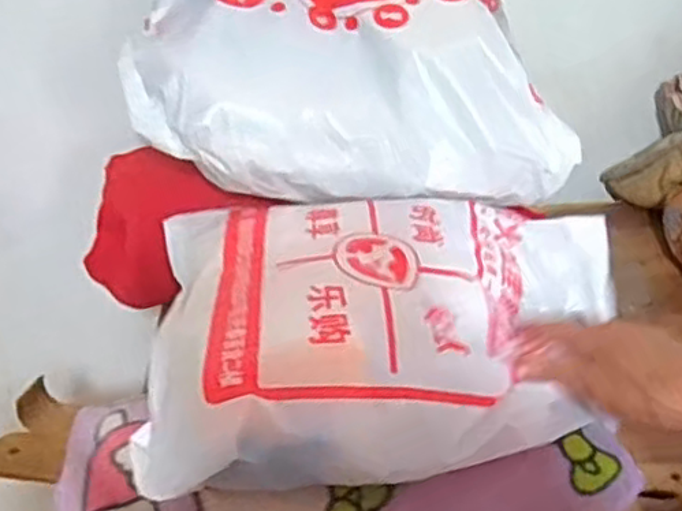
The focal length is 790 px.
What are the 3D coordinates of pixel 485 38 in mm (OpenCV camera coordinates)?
(101, -152, 540)

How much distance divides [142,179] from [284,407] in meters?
0.299

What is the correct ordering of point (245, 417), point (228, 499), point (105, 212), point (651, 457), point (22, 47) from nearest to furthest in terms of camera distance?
point (245, 417), point (228, 499), point (651, 457), point (105, 212), point (22, 47)

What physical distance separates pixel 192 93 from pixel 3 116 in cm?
37.0

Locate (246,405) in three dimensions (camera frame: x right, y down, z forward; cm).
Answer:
(-4.4, 7.1, 39.0)

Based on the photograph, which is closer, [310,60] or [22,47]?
[310,60]

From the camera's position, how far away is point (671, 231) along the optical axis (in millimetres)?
736

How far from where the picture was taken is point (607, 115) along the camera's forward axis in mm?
852

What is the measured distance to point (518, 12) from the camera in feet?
2.735

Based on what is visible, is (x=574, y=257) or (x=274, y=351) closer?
(x=274, y=351)

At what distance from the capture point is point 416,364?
41.2 centimetres

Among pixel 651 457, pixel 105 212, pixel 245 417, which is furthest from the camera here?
pixel 105 212

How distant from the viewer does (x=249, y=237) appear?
50.8 centimetres

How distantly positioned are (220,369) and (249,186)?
171 mm

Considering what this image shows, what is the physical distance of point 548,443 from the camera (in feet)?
1.430

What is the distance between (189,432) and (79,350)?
0.549 meters

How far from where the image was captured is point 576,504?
438mm

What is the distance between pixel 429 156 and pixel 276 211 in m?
0.110

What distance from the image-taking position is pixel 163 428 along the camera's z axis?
15.64 inches

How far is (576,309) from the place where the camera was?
1.711ft

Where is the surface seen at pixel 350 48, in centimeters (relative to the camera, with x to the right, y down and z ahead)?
(0.7, -14.2, 53.8)

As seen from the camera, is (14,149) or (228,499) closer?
(228,499)

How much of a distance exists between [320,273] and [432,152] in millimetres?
137
